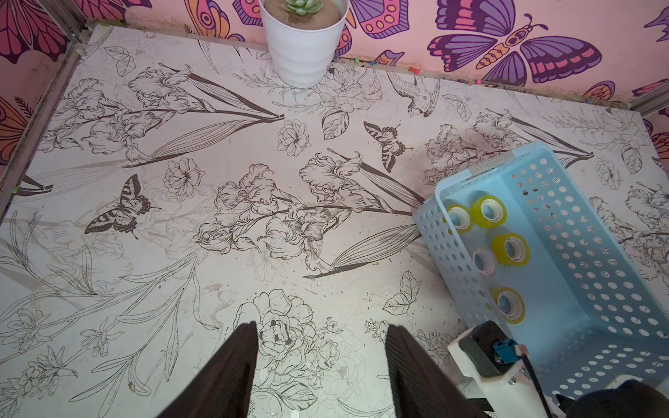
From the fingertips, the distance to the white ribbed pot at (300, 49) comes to 35.4 centimetres.
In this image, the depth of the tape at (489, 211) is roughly 39.1 centimetres.
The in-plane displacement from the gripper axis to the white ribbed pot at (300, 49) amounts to 3.2 centimetres left and 12.1 centimetres up.
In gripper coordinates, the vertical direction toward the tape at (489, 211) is down.
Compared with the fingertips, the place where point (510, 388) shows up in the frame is lower.
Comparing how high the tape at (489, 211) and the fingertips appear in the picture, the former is higher.
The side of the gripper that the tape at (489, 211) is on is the right.
